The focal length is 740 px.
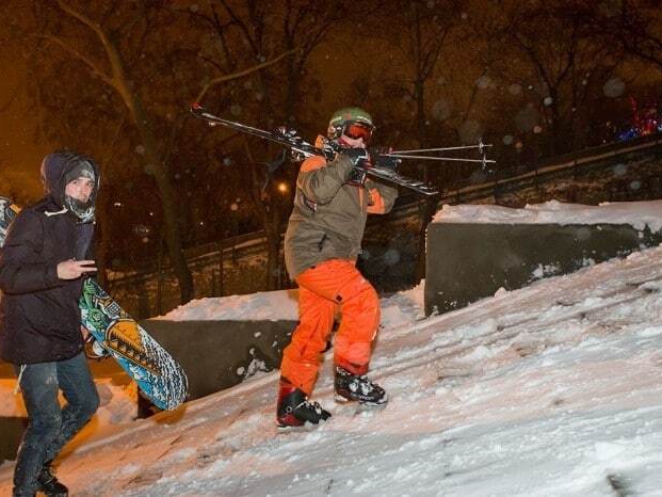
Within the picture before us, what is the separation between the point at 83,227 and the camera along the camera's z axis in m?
4.14

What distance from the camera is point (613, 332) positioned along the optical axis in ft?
15.3

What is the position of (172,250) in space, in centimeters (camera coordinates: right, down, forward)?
(-380, 4, 1753)

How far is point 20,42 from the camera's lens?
58.1 feet

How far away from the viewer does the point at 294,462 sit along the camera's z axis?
3.98 metres

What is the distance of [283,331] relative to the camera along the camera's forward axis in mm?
7304

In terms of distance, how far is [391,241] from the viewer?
28638 millimetres

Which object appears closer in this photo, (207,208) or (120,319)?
(120,319)

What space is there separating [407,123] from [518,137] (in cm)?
1020

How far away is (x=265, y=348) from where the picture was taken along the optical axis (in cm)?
735

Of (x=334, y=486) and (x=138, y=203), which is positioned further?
(x=138, y=203)

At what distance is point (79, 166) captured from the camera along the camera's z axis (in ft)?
13.1

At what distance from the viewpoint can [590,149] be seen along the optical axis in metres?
30.4

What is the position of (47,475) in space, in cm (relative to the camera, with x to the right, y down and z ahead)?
(-161, 128, 414)

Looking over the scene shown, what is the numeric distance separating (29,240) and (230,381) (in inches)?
157

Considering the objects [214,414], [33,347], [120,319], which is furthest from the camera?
[214,414]

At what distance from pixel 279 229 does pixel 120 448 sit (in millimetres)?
18599

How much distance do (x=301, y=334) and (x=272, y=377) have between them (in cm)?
228

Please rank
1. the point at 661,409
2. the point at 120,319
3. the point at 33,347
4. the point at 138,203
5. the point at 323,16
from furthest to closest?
the point at 138,203 > the point at 323,16 > the point at 120,319 > the point at 33,347 > the point at 661,409

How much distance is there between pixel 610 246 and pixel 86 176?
5.24 metres

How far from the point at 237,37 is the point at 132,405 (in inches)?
597

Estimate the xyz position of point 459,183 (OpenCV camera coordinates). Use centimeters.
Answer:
(523, -261, 3000)

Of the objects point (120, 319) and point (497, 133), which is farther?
point (497, 133)
